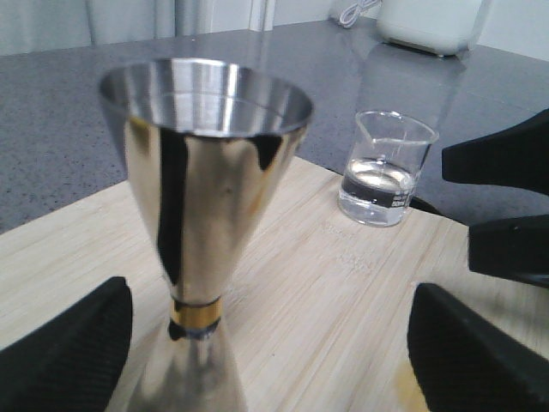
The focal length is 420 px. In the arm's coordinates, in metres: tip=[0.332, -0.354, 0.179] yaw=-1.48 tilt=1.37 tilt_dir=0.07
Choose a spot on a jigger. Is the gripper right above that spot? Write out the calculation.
Jigger: pixel (203, 215)
Spot straight below the gripper: (273, 309)
Error right in the image ≈ -0.019 m
Error up in the image ≈ -0.011 m (as if seen from straight overhead; perspective puts the point's pixel above the landing spot)
Image right, in the arm's axes = (cos(yaw), sin(yaw)) = (cos(-1.48), sin(-1.48)) = (0.091, -0.996)
Image up, in the arm's axes = (-sin(yaw), cos(yaw)) = (0.996, 0.091)
Move = error right · image right + error up · image up = -0.019 · (0.091, -0.996) + (-0.011) · (0.996, 0.091) = (-0.013, 0.018) m
New position = tip + move = (0.332, -0.354) + (-0.013, 0.018) = (0.319, -0.336) m
Distance to move = √((-0.013)² + 0.018²) = 0.022 m
Lined up (within 0.02 m)? 0.022 ≥ 0.02, so no
